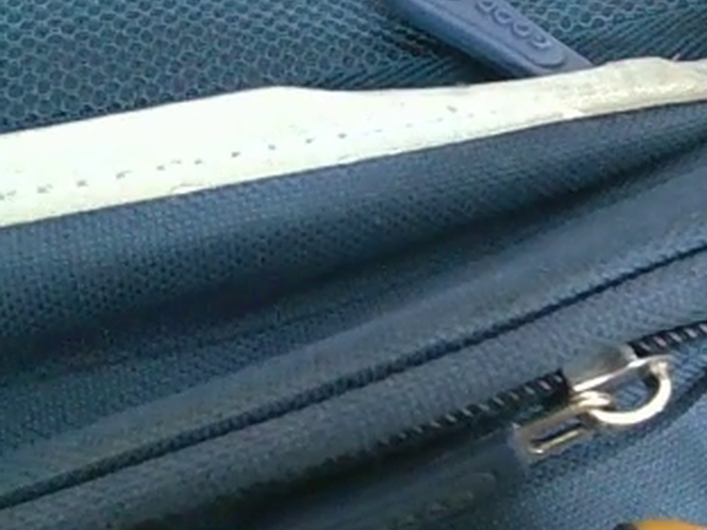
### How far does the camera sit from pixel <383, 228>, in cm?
9.0 cm

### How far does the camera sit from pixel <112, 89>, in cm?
8.7 cm

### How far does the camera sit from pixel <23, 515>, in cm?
7.3 cm

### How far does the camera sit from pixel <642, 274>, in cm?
8.4 cm

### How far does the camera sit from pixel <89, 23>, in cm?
8.6 cm

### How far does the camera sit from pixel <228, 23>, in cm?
9.1 cm

